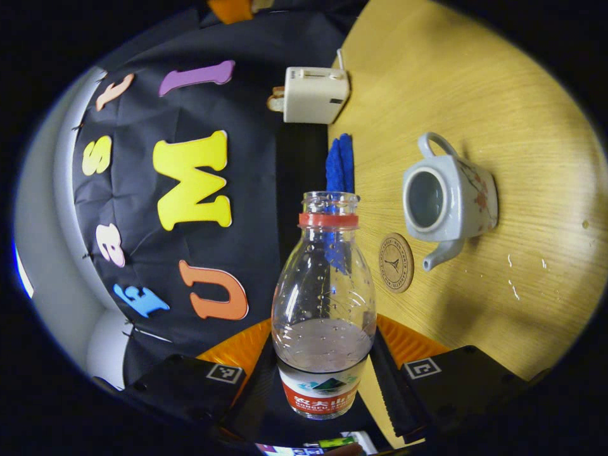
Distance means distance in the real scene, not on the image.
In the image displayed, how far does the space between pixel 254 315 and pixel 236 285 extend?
5.98 inches

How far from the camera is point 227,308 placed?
27.27 inches

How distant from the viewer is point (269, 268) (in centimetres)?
65.8

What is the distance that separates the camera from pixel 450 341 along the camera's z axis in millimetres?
123

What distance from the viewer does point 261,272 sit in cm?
66.1

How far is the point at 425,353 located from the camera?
2.69 inches

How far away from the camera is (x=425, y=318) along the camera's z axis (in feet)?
0.55

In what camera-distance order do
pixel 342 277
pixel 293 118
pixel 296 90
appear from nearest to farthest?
pixel 342 277 < pixel 296 90 < pixel 293 118

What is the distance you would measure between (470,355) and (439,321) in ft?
0.40

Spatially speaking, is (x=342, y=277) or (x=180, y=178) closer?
(x=342, y=277)

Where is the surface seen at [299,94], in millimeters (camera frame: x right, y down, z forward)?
(-19, -341, 365)

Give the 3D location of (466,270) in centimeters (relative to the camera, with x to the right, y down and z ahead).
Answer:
(13.4, 4.0, 12.5)

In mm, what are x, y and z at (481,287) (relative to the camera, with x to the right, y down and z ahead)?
(137, 53, 106)

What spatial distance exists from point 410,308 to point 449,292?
0.07 m

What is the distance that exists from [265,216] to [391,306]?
47.7cm

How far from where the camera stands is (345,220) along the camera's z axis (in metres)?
0.09

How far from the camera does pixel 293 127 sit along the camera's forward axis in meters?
0.58

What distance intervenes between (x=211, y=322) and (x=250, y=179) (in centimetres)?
66.7

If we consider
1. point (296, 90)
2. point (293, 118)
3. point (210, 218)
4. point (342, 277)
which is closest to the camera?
point (342, 277)

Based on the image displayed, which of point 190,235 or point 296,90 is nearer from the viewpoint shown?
point 296,90

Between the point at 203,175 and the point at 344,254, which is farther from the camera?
the point at 203,175

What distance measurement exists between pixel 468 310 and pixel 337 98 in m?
0.51

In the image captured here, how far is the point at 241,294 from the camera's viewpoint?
686 mm
